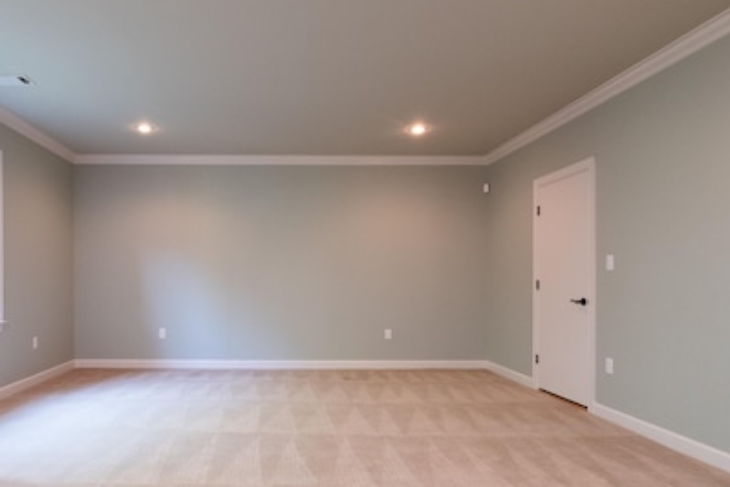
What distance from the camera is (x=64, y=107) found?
387cm

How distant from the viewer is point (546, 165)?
497 cm

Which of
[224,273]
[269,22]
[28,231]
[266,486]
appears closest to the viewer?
[266,486]

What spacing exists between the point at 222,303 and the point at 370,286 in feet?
6.00

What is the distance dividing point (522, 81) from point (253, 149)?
285 centimetres

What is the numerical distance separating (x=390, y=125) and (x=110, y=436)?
3629mm

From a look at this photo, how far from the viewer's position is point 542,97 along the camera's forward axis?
429 centimetres

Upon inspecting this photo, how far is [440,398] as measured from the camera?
14.5ft

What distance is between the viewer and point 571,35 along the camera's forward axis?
3.24 meters

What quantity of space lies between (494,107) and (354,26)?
1915 mm

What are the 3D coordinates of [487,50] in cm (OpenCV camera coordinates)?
(74, -122, 334)

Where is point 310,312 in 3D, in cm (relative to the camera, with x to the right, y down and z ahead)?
(-71, 86, 568)

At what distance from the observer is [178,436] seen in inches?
118

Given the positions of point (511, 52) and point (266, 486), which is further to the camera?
point (511, 52)

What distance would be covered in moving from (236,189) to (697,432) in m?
4.76

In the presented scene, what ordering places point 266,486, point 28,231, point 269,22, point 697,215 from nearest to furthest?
1. point 266,486
2. point 269,22
3. point 697,215
4. point 28,231

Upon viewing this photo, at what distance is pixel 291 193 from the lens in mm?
5777

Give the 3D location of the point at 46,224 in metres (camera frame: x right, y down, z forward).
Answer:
(-3.47, -0.21, 4.68)

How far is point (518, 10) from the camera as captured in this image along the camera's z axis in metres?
2.90

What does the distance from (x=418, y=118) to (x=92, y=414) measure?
381cm

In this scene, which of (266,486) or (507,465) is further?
(507,465)

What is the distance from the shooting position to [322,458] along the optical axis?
2.76m

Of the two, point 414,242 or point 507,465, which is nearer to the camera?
point 507,465
